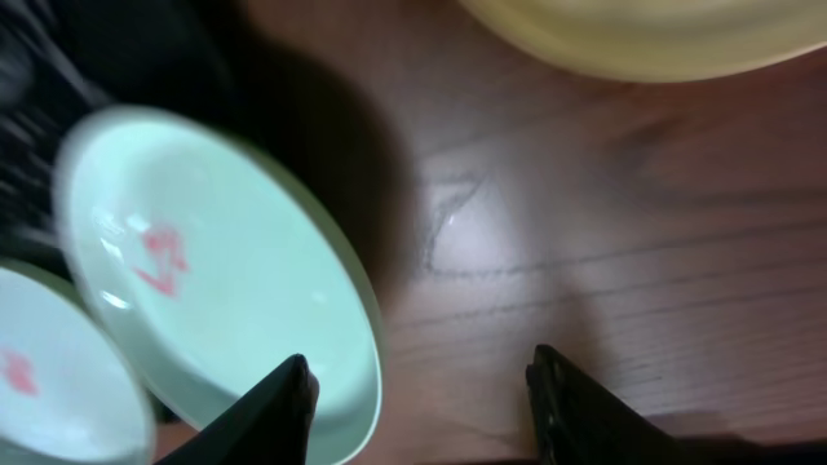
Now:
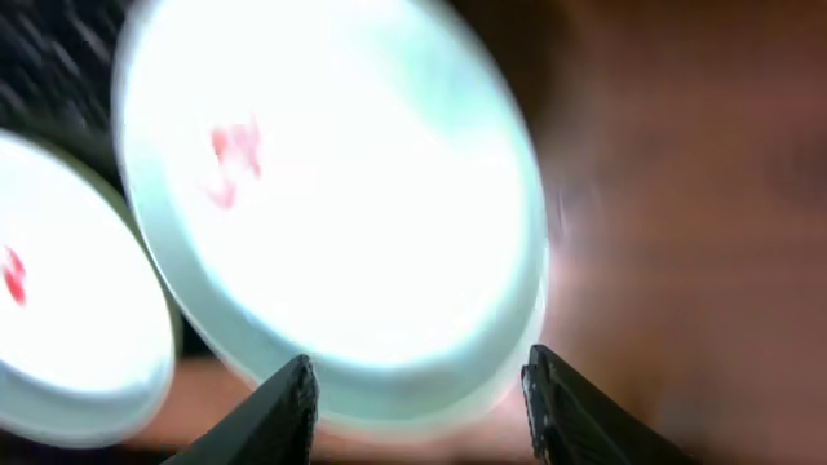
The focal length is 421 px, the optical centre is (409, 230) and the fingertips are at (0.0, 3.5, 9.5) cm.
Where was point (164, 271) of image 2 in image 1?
[129, 350]
